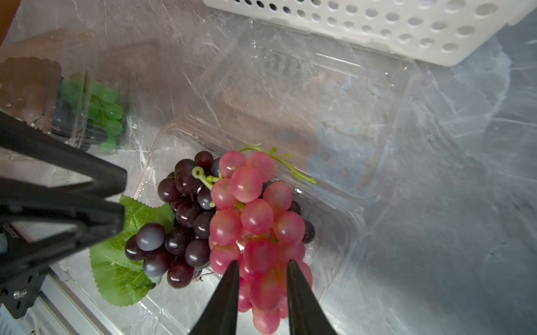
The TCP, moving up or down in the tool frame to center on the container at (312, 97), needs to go 0.059 m up.
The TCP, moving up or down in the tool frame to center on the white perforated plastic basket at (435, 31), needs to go 0.107 m up.
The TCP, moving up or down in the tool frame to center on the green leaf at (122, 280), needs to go 0.050 m down.
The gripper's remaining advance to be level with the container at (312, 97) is 0.135 m.
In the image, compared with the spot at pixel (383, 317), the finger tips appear higher.
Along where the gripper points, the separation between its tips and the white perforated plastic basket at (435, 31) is 0.100 m.
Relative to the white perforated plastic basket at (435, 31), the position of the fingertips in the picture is lower.
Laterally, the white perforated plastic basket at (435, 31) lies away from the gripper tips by 0.124 m to the right.
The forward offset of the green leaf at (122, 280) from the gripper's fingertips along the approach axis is 0.027 m.
